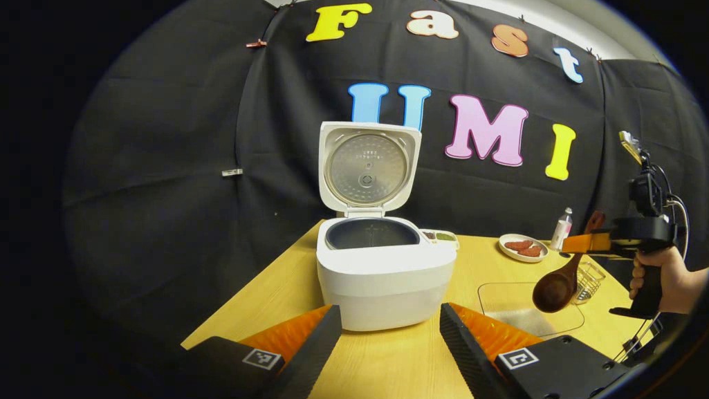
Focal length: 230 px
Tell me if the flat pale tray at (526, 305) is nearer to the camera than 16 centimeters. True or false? false
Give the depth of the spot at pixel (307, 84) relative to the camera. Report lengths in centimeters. 86.4 centimeters
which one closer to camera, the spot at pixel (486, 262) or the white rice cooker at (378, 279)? the white rice cooker at (378, 279)
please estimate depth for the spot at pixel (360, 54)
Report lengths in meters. 0.791 meters
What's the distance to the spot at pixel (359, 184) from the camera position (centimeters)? 56.5 centimeters
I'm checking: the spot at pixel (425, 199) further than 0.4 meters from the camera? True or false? true
